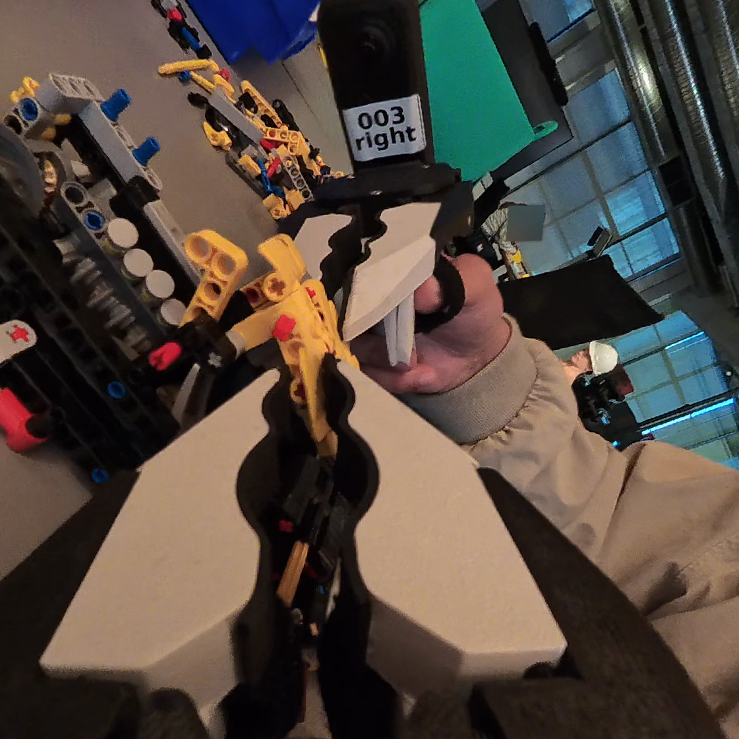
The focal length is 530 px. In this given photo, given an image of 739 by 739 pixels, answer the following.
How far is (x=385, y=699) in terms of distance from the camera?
16.7 centimetres

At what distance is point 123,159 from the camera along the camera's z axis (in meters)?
0.155

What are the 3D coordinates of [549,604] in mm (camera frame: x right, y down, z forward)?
(24, 32, 72)

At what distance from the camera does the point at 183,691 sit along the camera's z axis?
5.9cm

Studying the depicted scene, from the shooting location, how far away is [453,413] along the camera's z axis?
1.179ft

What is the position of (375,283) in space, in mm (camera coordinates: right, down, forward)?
(0, -30, 196)

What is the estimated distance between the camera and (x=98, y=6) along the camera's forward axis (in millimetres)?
277

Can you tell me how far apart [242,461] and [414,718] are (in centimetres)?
5.2

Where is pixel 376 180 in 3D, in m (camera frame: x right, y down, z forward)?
(0.001, -0.094, 0.283)

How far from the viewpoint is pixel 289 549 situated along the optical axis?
150mm

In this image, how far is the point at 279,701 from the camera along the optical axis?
14.2 centimetres

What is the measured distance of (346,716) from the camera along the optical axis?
170mm

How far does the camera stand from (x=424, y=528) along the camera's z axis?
0.083 metres
